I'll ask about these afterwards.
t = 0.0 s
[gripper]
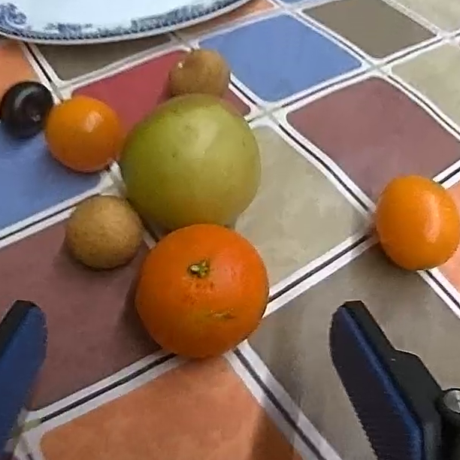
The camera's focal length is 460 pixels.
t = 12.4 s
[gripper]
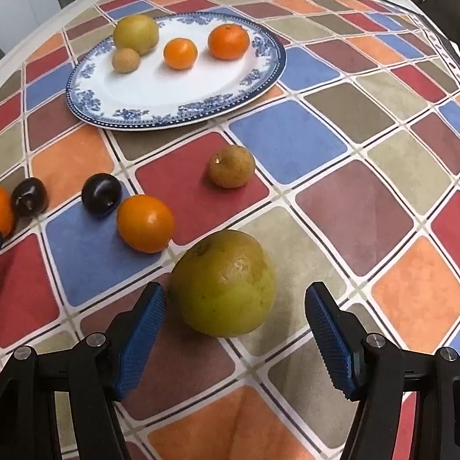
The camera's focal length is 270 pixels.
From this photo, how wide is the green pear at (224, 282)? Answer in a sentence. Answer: That'd be about 4.4 centimetres.
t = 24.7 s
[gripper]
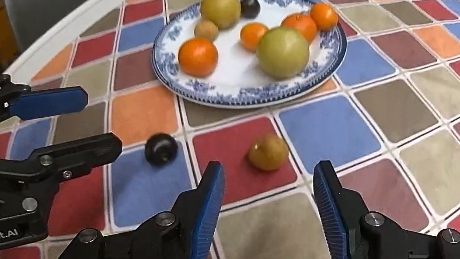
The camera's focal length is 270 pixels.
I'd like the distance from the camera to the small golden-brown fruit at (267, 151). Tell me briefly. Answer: Looks like 18.1 centimetres.
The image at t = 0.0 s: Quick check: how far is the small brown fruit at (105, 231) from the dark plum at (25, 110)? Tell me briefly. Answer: Straight line: 8.2 centimetres.
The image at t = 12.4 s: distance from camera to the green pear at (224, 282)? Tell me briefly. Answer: About 10.0 centimetres from the camera.
